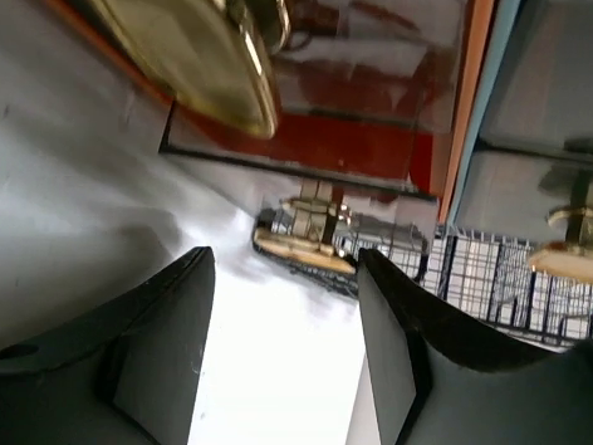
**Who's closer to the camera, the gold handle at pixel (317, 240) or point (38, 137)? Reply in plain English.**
point (38, 137)

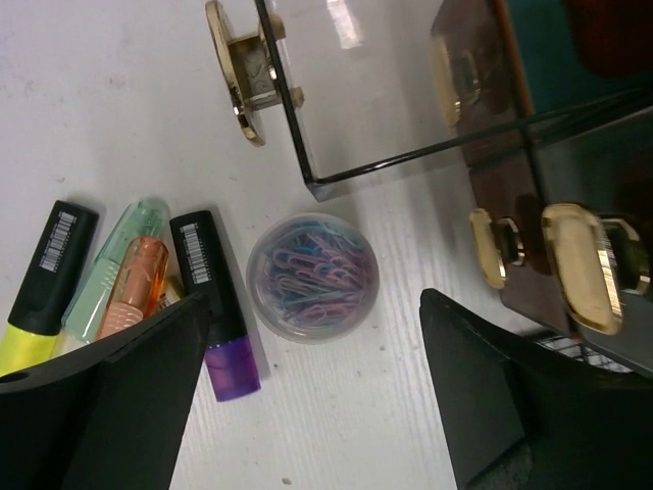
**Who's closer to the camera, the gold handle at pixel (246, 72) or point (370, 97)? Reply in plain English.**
the gold handle at pixel (246, 72)

